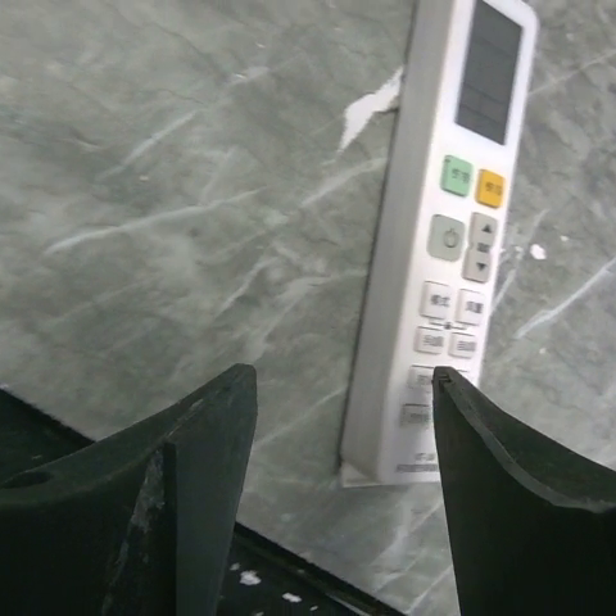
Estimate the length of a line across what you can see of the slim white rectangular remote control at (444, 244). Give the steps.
Real span ≈ 3.7 cm
Opposite edges: (378, 233), (496, 254)
Apparent span = sqrt((496 - 378)^2 + (254 - 233)^2) = 120 px
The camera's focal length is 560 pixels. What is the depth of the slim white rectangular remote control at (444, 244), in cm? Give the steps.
Depth = focal length * real span / apparent span = 560 * 3.7 / 120 = 17.3 cm
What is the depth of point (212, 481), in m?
0.11
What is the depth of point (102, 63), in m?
0.13
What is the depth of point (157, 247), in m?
0.14
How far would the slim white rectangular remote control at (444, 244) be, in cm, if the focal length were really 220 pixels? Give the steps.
Depth = focal length * real span / apparent span = 220 * 3.7 / 120 = 6.8 cm
